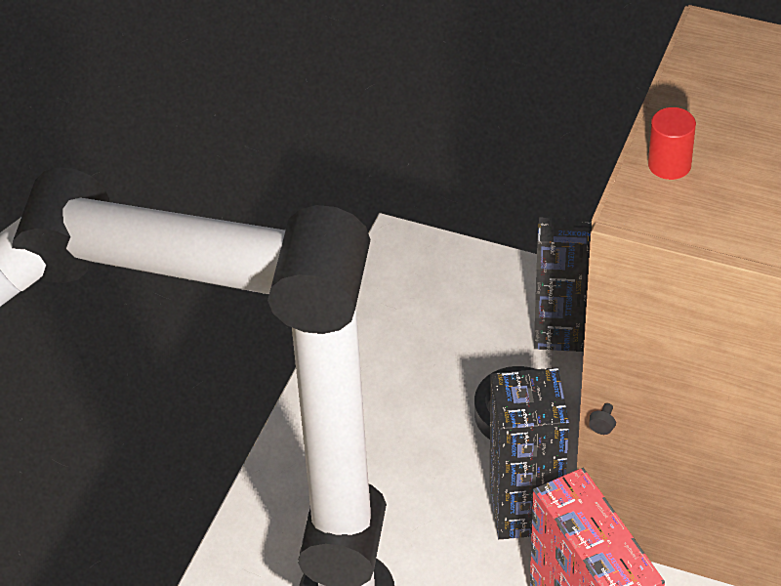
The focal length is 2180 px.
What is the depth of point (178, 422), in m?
3.460
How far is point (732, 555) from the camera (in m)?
2.295
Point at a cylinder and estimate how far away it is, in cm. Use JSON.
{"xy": [672, 143], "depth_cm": 202.4}
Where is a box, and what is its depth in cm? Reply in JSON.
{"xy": [561, 283], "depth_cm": 247.7}
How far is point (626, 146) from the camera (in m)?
2.092
